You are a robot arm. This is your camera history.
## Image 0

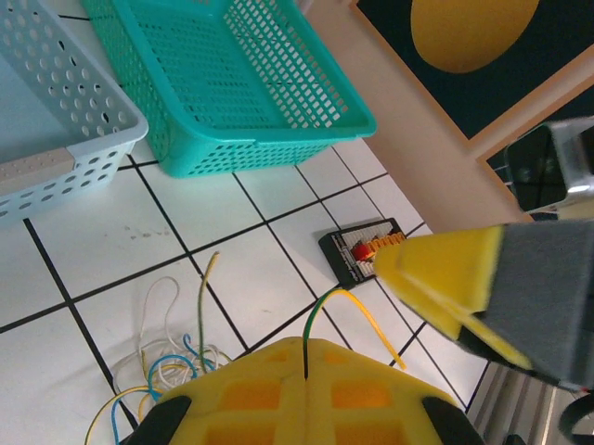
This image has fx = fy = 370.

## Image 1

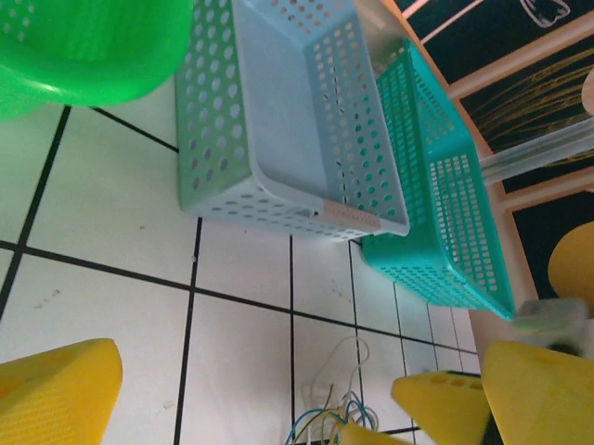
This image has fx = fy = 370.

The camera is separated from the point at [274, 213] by 0.270 metres.
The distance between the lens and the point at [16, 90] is 0.115 metres.
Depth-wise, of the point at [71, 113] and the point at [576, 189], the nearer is the point at [71, 113].
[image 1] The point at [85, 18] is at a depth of 0.213 metres.
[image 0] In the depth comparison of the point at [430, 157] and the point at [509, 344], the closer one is the point at [509, 344].
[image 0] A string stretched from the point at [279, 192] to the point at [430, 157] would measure 0.326 metres.
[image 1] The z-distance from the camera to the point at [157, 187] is 0.249 metres.
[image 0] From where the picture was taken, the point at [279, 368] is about 0.075 metres away.
